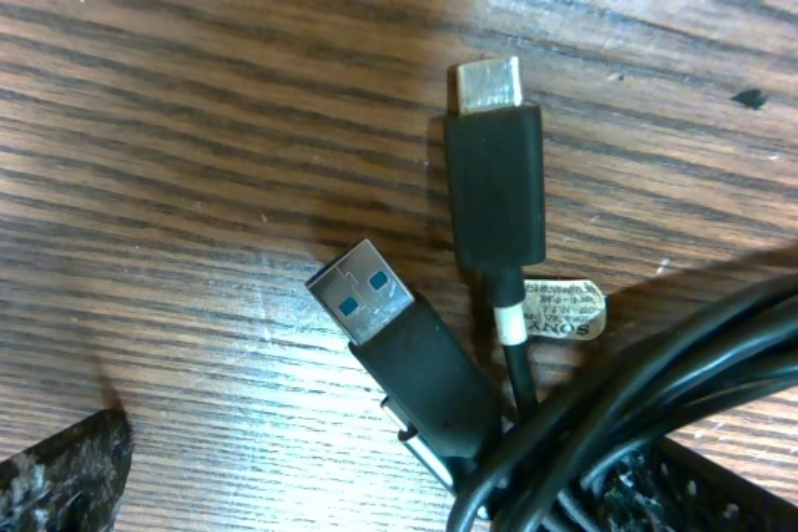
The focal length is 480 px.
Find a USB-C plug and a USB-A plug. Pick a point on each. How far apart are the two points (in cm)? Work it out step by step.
USB-C plug: at (495, 148), depth ~ 6.6 cm
USB-A plug: at (379, 319), depth ~ 7.5 cm
Gap across the image ~ 2.9 cm
Depth gap = 7.5 - 6.6 = 0.9 cm
Straight-line distance = sqrt(gap across the image**2 + depth gap**2) = sqrt(2.9**2 + 0.9**2) = 3.0 cm
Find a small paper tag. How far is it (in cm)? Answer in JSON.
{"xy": [563, 314], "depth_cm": 8.1}
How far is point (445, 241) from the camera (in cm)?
7.6
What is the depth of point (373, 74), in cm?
6.5
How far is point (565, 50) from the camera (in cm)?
6.3
